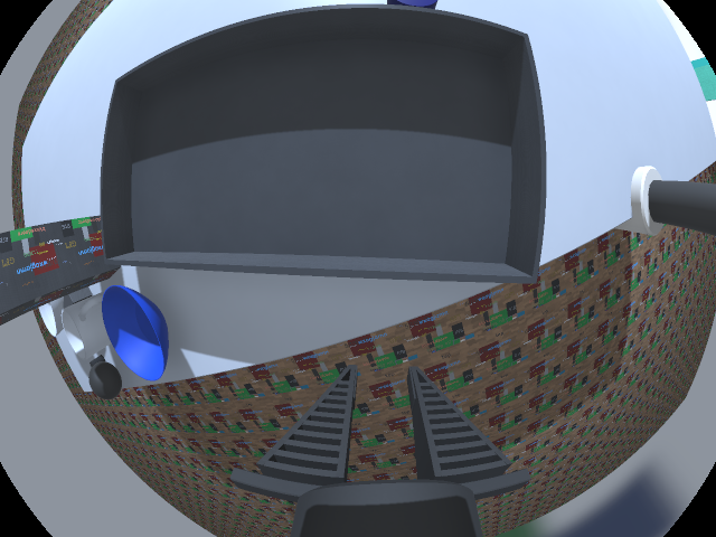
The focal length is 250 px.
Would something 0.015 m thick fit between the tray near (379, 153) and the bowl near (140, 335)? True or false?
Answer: true
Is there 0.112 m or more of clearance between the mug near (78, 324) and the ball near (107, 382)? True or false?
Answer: false
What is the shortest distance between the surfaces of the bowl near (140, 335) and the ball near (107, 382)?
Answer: 0.113 m
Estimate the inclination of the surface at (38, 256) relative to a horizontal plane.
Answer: 90 degrees
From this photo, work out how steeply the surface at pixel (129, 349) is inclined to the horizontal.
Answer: 57 degrees
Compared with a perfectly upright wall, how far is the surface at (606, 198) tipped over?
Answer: 90 degrees
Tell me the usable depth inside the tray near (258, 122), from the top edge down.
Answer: 0.044 m
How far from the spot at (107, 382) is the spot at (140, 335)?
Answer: 0.144 m
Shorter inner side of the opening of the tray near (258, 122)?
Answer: 0.195 m
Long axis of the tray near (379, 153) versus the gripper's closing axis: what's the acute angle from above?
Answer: 0 degrees
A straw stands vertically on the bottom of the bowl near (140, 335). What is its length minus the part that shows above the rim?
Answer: 0.040 m
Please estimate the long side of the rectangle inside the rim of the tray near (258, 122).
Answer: 0.389 m
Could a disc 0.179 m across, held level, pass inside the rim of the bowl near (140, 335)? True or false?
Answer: false
